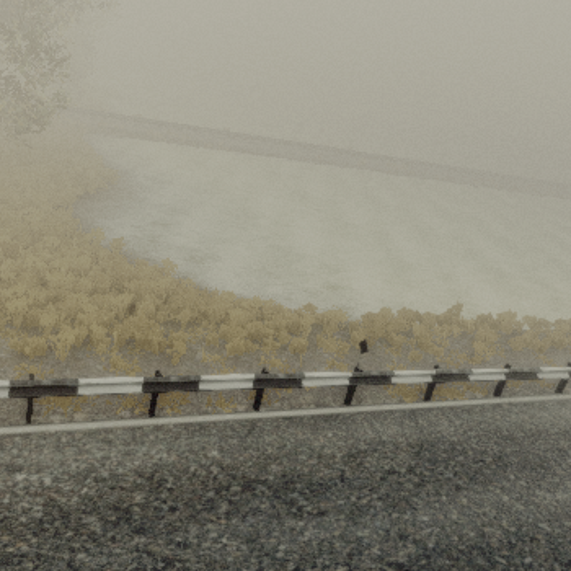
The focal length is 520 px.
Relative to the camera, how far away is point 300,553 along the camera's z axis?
7198 mm

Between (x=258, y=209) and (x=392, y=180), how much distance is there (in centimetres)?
2221

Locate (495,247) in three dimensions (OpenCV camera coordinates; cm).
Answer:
(1123, -224, 2979)

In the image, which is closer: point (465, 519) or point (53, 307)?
point (465, 519)

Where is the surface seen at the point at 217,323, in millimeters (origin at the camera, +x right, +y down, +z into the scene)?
(-1755, 919, 13127)

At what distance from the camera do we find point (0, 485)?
22.5 ft

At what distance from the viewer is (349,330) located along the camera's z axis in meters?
14.1

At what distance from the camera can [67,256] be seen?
1371cm

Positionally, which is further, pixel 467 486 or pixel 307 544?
pixel 467 486

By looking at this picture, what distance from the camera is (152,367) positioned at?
1056 cm

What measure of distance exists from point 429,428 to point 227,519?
4.92m

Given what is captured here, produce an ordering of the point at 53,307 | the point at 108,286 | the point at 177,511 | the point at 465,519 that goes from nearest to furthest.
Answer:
1. the point at 177,511
2. the point at 465,519
3. the point at 53,307
4. the point at 108,286

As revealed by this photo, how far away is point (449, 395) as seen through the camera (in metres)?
12.3

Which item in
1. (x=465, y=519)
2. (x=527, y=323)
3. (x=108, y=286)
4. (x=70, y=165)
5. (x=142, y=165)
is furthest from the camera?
(x=142, y=165)

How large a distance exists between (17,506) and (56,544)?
2.63 ft

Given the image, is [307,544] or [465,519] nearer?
[307,544]

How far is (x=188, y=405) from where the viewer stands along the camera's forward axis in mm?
9749

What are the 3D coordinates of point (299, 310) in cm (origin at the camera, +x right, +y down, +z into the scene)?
(31, 64, 1456)

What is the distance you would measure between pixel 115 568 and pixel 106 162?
24132 mm

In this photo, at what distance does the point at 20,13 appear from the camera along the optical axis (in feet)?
60.1

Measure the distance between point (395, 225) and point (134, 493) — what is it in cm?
2427

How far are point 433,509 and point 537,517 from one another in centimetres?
179

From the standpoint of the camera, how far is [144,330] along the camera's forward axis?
1102 cm
